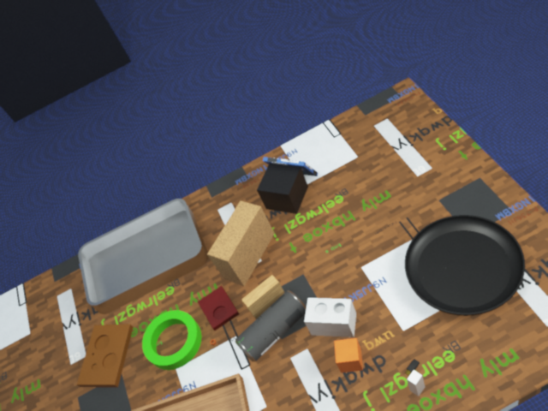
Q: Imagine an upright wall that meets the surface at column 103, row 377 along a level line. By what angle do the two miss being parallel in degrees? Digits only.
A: 90
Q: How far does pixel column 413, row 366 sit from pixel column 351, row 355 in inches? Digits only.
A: 4.0
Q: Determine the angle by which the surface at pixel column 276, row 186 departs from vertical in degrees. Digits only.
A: 90
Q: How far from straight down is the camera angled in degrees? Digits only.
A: 40
